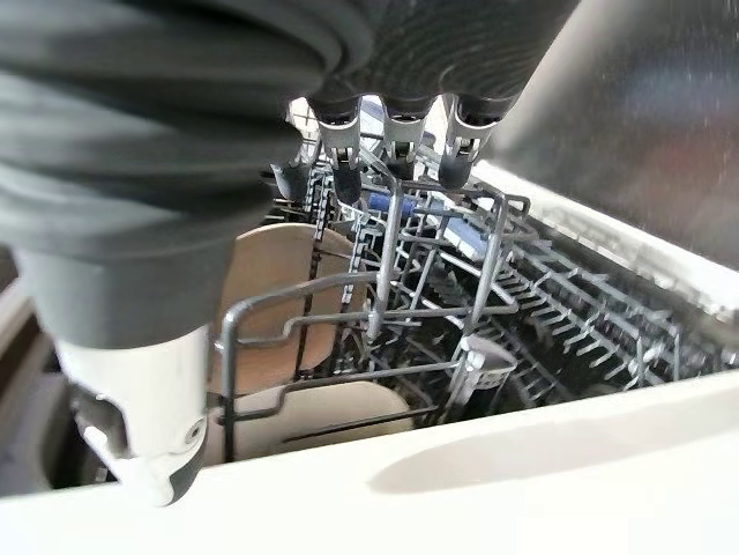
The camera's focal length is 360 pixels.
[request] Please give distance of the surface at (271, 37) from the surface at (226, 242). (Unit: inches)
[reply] The vector from the surface at (271, 37) to the surface at (226, 242) has a length of 1.2 in.
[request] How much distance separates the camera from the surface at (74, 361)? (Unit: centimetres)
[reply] The camera is separated from the surface at (74, 361) by 6.7 cm.
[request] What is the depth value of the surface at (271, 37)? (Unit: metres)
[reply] The distance from the camera to the surface at (271, 37) is 0.046 m.
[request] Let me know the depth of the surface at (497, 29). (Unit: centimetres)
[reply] The surface at (497, 29) sits 6.2 cm from the camera.
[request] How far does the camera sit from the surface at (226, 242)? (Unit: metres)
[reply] Along the camera's viewing axis, the surface at (226, 242) is 0.064 m out.
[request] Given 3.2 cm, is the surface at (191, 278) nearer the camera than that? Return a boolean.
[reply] False
